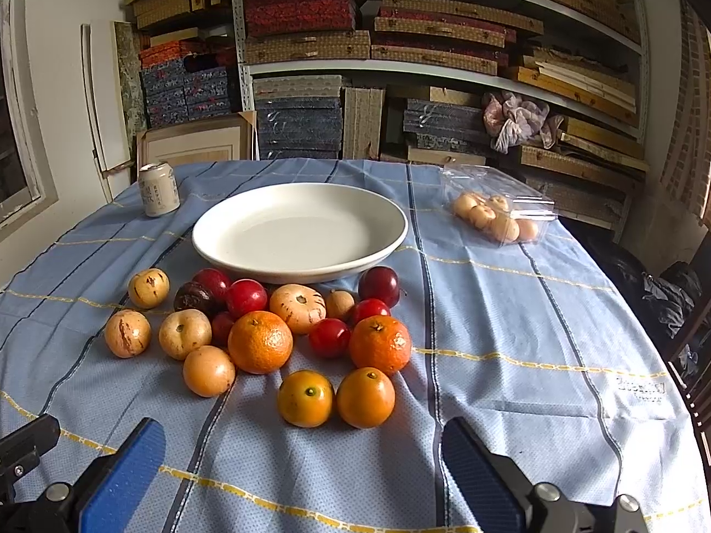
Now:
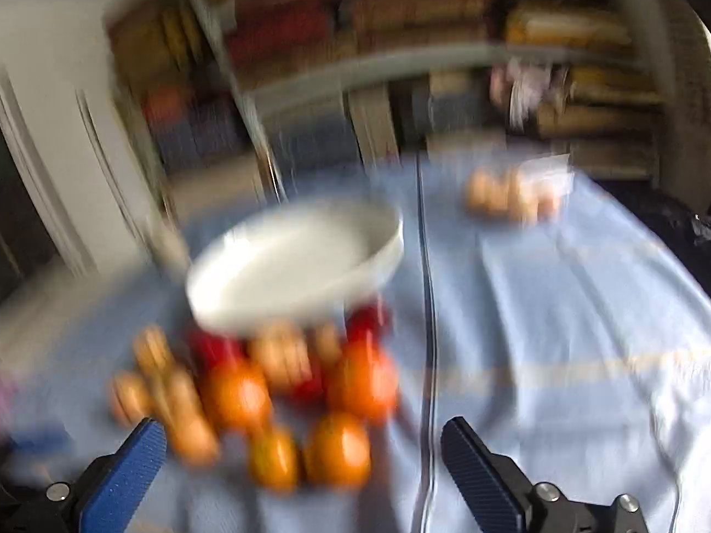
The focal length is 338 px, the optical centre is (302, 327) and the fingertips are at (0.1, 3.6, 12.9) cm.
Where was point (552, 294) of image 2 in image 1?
[526, 303]
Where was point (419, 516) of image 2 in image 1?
[437, 452]
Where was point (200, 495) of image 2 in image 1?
[219, 429]
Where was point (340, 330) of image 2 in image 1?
[352, 297]
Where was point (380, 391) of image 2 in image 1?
[402, 351]
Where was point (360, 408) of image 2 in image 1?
[383, 363]
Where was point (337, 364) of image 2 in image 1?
[354, 325]
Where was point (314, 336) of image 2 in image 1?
[327, 297]
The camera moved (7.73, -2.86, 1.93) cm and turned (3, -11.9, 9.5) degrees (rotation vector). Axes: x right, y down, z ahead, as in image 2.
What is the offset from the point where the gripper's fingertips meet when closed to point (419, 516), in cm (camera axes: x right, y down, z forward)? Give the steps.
Same point in image 1: (437, 452)
Lens distortion: noticeable, but triangulation still works here
Without the rotation = (437, 452) rotated by (-3, 11.9, -9.5) degrees = (555, 455)
Shift in x = 555 - 419 = 136 px
Pixels from centre = 555 - 302 = 253 px
Depth = (focal length × move right - pixels from centre × move ahead) / shift = (338 × 7.73 - 253 × 1.93) / 136 = (2612.74 - 488.29) / 136 = 2124.45 / 136 = 15.6 cm
Right of the camera ≈ 6.5 cm
Down from the camera ≈ 10.4 cm
From the fingertips = (right, down, depth) - fingertips = (6.5, 10.4, 15.6) - (0.1, 3.6, 12.9) = (6.4, 6.8, 2.7) cm
Between the fingers? no
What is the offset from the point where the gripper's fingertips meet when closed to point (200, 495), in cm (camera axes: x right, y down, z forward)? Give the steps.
Same point in image 1: (219, 429)
Lens distortion: too large to triangulate
Depth ≈ 21.8 cm
Right of the camera ≈ -7.4 cm
Down from the camera ≈ 12.3 cm
From the fingertips = (right, down, depth) - fingertips = (-7.4, 12.3, 21.8) - (0.1, 3.6, 12.9) = (-7.5, 8.7, 8.9) cm
Between the fingers? no
